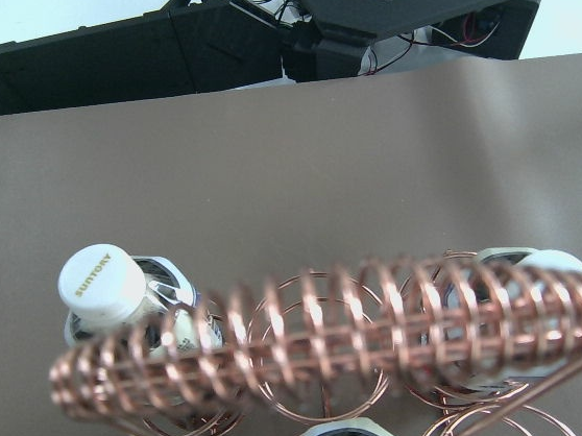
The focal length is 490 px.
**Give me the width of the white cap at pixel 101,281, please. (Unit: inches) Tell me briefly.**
Probably around 1.2 inches.

